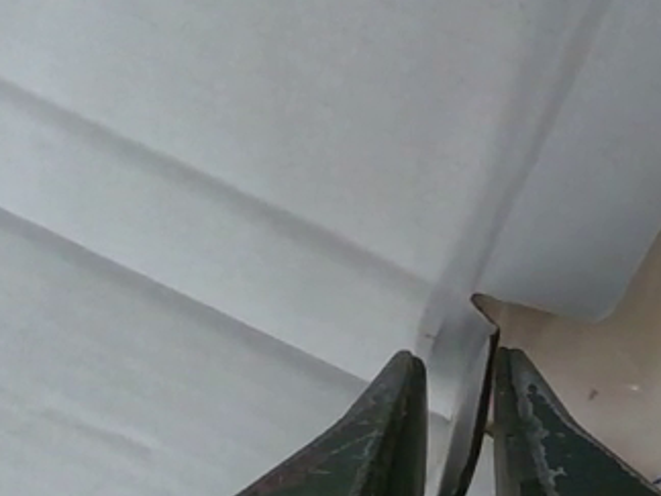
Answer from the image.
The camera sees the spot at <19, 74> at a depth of 0.16 m.
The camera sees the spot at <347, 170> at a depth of 0.15 m.
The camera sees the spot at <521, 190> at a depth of 0.14 m.
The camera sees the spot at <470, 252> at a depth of 0.15 m.
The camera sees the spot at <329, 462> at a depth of 0.10 m.
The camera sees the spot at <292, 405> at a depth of 0.17 m.
